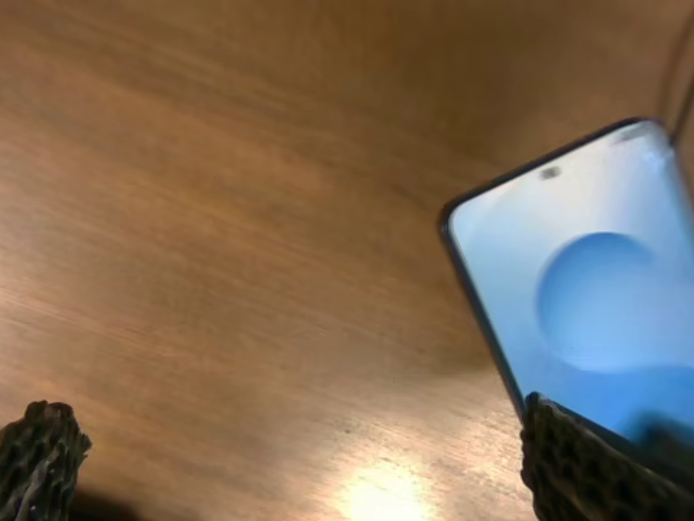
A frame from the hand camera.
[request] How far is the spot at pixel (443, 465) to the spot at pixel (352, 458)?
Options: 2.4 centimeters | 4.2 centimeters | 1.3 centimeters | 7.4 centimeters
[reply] 7.4 centimeters
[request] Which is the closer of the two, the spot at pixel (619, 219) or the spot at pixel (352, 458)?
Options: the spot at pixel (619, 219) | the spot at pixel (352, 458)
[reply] the spot at pixel (619, 219)
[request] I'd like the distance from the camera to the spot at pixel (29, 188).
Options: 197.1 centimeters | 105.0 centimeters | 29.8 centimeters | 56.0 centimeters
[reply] 29.8 centimeters
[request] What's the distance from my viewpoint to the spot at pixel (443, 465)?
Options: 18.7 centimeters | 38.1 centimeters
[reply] 38.1 centimeters
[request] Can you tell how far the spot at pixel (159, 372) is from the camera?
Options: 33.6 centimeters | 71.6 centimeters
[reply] 33.6 centimeters
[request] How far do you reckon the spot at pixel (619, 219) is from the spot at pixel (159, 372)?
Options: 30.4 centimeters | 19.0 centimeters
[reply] 30.4 centimeters
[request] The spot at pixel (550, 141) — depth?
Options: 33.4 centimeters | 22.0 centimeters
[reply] 33.4 centimeters
